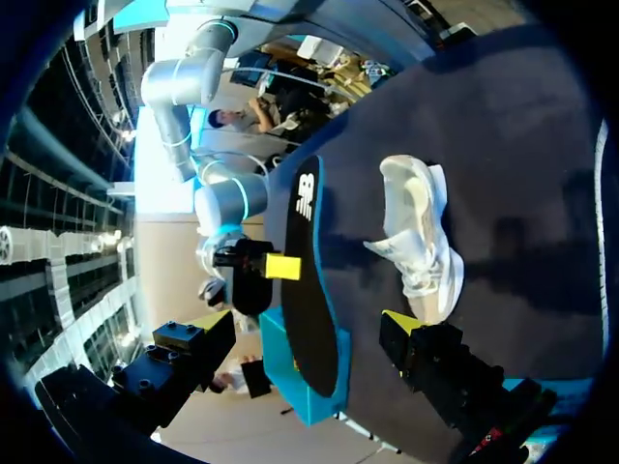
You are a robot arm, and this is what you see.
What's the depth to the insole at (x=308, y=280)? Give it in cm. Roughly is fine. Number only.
19

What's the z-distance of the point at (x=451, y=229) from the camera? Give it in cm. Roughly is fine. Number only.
29

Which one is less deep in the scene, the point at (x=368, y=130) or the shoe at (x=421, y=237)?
shoe at (x=421, y=237)

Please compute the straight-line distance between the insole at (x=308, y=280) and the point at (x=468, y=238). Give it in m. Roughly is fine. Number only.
0.28

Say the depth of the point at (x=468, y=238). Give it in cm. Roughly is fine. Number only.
26

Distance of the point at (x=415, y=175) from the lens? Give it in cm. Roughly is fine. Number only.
31

